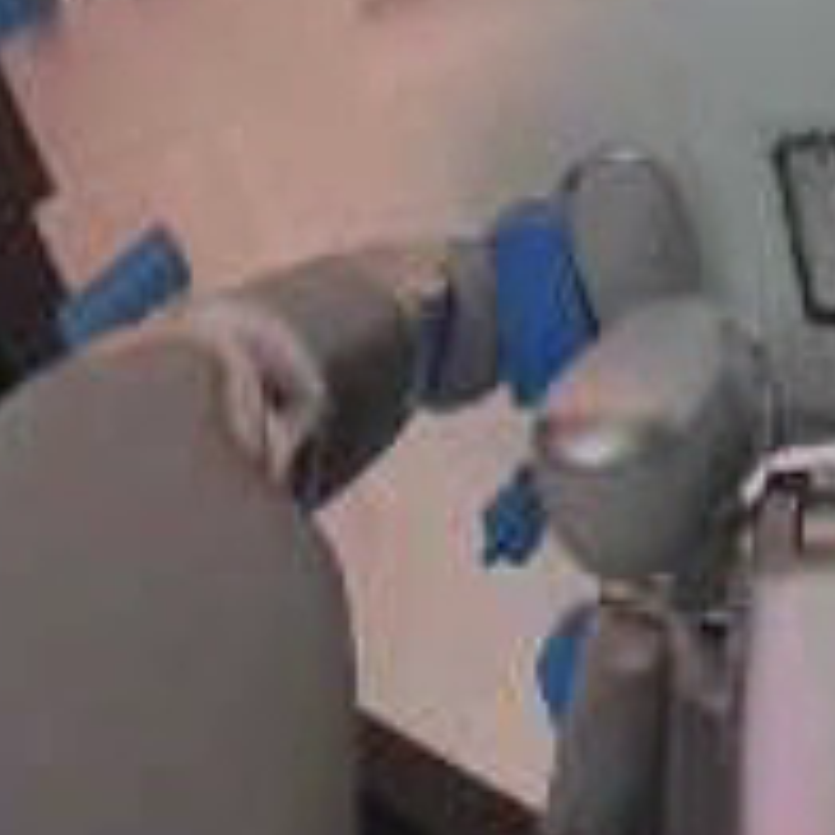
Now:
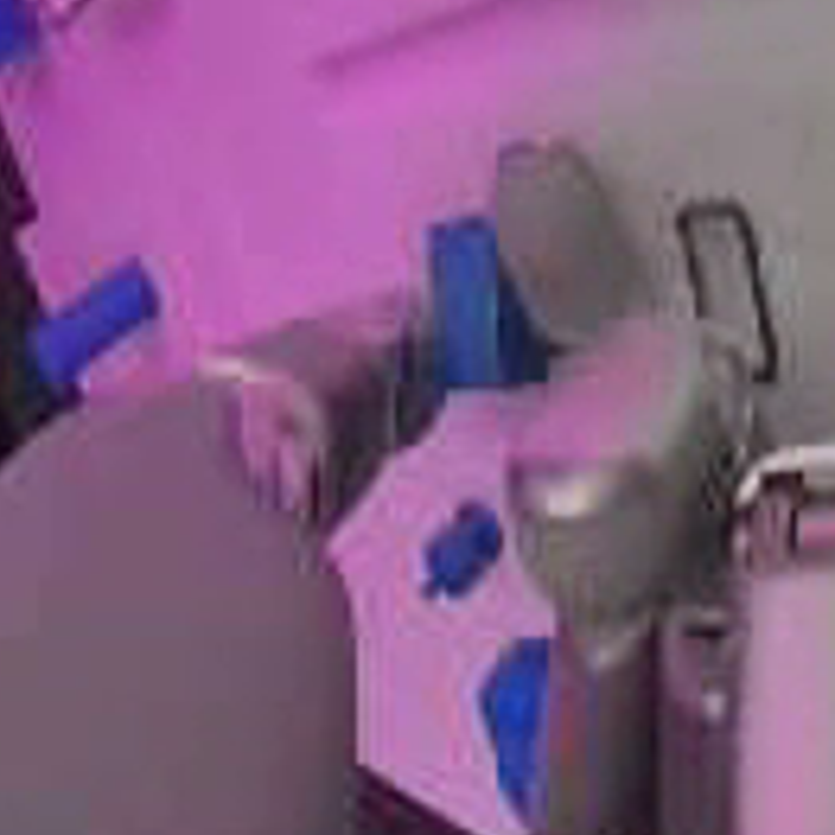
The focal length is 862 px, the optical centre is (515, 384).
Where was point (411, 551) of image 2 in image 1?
[467, 517]
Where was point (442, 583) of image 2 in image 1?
[501, 549]
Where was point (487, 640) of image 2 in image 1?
[544, 609]
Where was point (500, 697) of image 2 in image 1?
[550, 669]
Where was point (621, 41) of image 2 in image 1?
out of view
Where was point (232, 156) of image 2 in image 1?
[267, 110]
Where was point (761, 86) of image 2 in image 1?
out of view
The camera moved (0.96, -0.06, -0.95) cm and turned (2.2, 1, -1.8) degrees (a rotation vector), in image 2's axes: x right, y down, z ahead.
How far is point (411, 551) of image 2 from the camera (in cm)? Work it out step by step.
In image 1: (467, 517)
Lens distortion: too large to triangulate
Depth ≈ 23.1 cm
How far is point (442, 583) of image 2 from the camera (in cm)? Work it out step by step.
In image 1: (501, 549)
Lens distortion: too large to triangulate
Depth ≈ 19.0 cm
